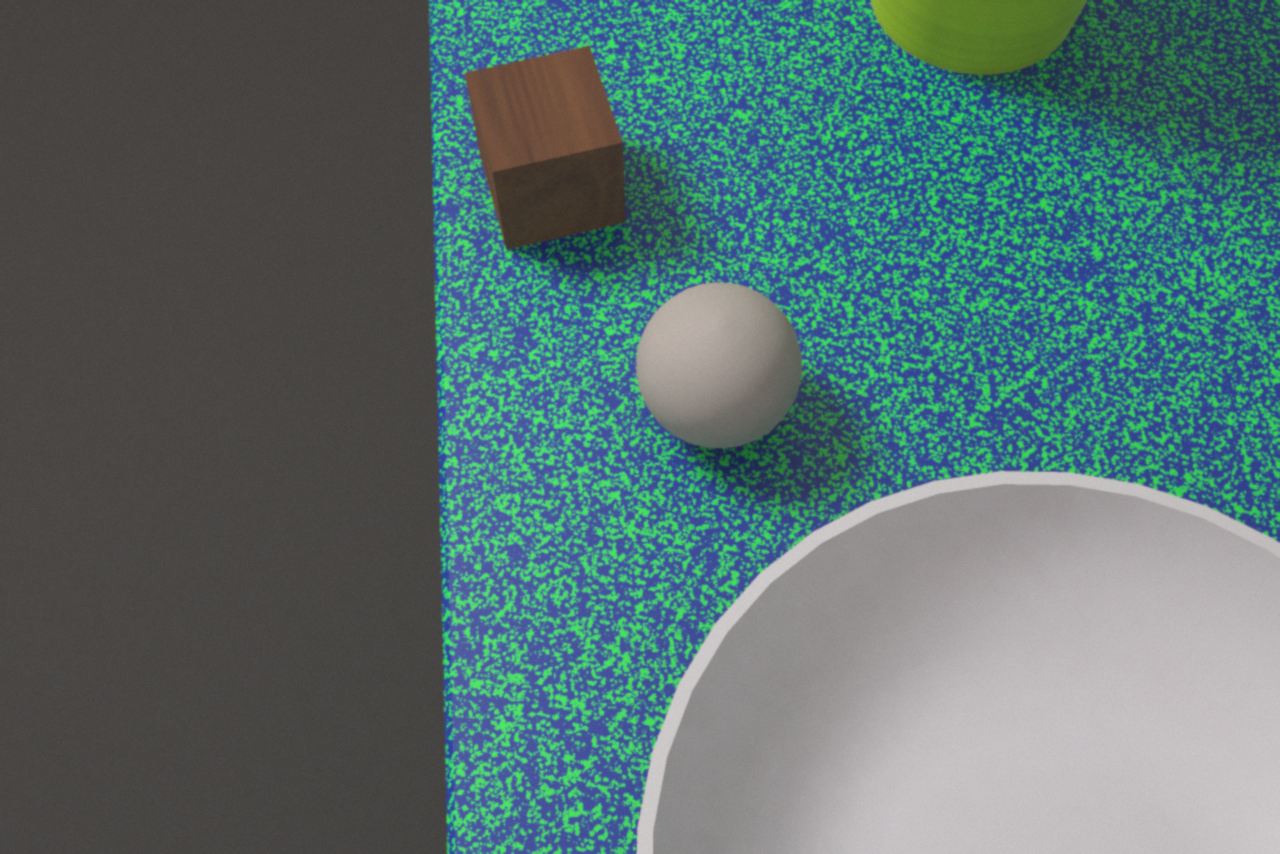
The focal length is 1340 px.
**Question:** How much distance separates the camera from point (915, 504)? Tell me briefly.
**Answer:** Looking through the camera, point (915, 504) is about 28.6 cm away.

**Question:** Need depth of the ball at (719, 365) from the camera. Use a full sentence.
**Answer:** As far as I can tell, the ball at (719, 365) is 30.3 cm from the camera.

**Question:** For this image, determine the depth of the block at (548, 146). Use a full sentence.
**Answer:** Along the camera's viewing axis, the block at (548, 146) is 33.7 cm out.

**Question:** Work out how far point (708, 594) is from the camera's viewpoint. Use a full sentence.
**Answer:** The distance between the camera and point (708, 594) comes out to 31.8 cm.

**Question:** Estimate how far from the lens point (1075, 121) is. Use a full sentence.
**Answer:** In this image, the depth of point (1075, 121) is roughly 38.2 cm.

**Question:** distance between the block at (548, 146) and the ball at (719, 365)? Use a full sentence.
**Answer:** The distance from the block at (548, 146) to the ball at (719, 365) is 7.8 cm.

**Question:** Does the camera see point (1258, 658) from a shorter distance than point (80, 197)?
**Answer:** yes

